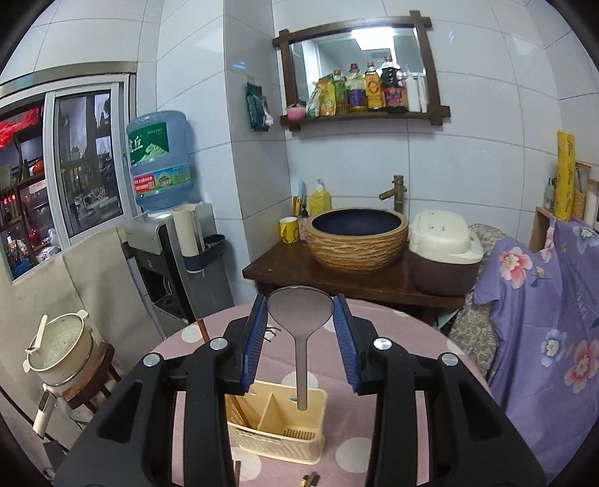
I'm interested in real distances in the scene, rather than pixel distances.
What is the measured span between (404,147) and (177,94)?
103.9 centimetres

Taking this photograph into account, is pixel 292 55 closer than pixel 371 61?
No

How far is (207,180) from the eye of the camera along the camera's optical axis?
2.833 feet

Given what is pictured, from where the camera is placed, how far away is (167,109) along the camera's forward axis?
0.825m

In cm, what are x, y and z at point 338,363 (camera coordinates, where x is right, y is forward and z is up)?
(7.9, 42.5, -25.0)

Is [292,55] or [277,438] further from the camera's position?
[292,55]

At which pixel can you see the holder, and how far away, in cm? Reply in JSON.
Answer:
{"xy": [276, 423], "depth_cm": 25.2}

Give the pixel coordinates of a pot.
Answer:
(64, 349)

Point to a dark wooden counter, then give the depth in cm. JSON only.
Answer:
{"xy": [352, 276], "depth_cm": 73.9}

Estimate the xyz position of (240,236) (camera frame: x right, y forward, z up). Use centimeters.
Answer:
(-23.9, 89.6, 2.4)

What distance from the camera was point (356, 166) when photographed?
3.238 feet

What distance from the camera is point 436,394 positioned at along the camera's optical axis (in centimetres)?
5.1

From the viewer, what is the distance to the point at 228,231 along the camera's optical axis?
91.5 cm

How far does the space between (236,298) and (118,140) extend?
0.963 metres

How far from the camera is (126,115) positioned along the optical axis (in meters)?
0.723

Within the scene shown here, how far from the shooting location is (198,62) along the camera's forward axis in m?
0.665

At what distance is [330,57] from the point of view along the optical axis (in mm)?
818

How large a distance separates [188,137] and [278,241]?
0.637 meters

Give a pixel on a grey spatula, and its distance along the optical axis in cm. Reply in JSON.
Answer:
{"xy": [299, 310], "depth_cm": 12.5}

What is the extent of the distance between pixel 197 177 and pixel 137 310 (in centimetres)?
70.5

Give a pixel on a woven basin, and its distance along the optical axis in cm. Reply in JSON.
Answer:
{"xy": [355, 239], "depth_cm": 66.5}

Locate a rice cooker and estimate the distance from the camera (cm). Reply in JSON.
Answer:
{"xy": [442, 254], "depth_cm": 50.1}

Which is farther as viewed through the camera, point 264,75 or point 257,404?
point 264,75
